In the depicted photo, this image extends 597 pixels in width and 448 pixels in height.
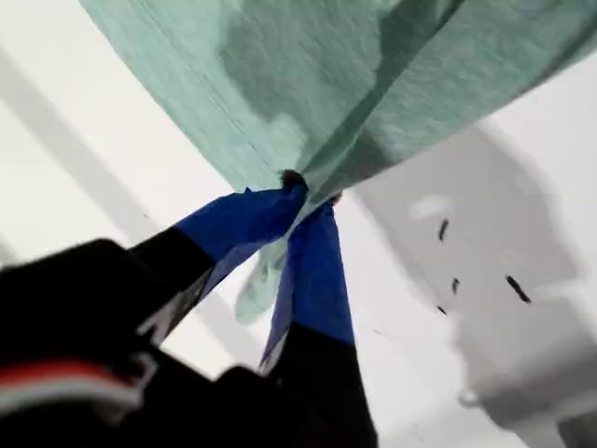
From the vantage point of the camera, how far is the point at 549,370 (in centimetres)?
20.6

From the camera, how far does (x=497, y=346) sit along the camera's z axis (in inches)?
8.31

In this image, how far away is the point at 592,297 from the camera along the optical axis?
0.175 meters

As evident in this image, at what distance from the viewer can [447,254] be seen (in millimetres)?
193

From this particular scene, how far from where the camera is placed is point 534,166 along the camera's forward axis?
15.7 centimetres

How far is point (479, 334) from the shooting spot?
0.694ft

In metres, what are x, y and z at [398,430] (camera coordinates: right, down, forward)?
(0.063, 0.127, 0.284)

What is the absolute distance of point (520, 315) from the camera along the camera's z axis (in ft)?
0.640

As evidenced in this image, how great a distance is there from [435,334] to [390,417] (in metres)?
0.086

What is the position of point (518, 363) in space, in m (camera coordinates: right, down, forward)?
(0.102, 0.064, 0.212)

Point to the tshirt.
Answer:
(374, 75)

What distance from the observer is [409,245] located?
0.198 m
